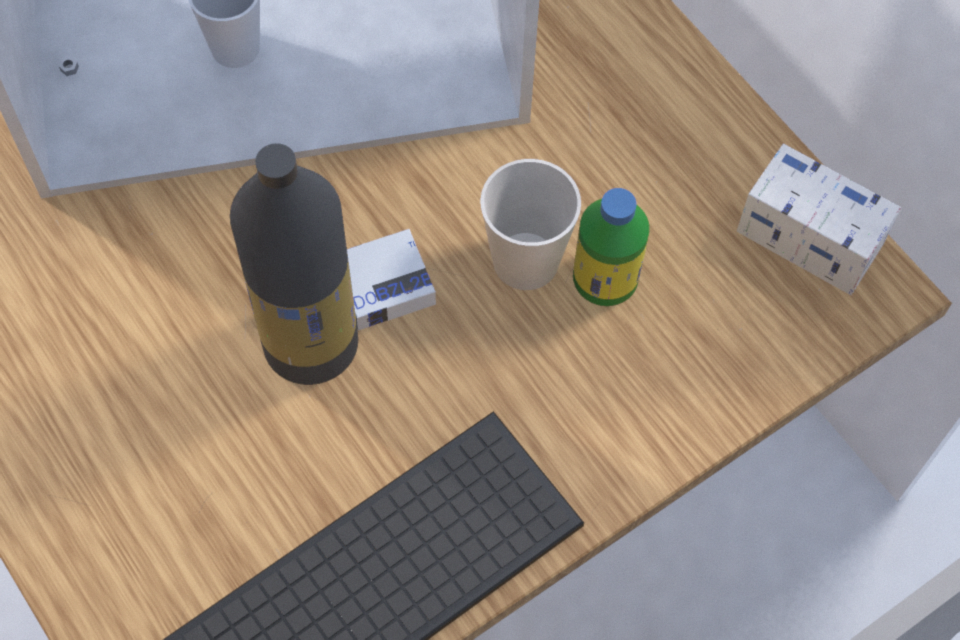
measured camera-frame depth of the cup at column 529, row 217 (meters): 1.48
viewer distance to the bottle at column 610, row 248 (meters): 1.38
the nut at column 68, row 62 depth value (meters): 1.56
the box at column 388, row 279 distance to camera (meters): 1.45
